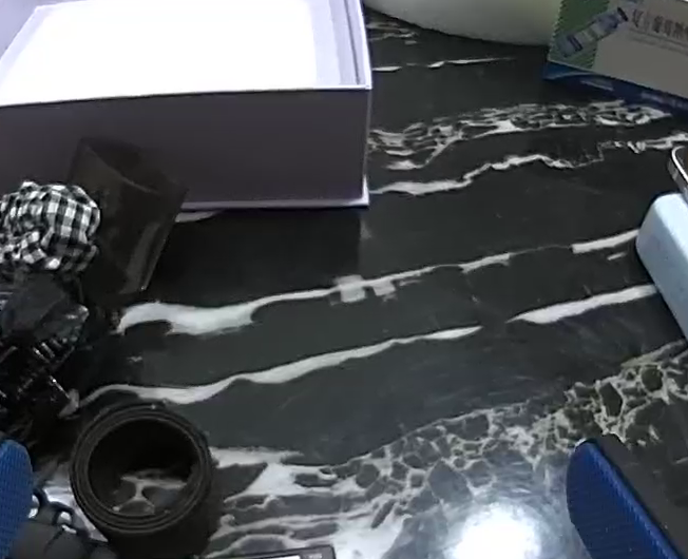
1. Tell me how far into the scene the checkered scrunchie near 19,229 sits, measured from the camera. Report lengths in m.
Around 0.205m
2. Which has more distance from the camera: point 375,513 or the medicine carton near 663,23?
The medicine carton near 663,23
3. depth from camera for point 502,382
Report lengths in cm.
Around 22.1cm
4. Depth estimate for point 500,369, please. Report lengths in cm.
Around 22.5cm
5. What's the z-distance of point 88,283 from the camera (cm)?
Around 21.5cm
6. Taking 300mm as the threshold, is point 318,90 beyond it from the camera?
No
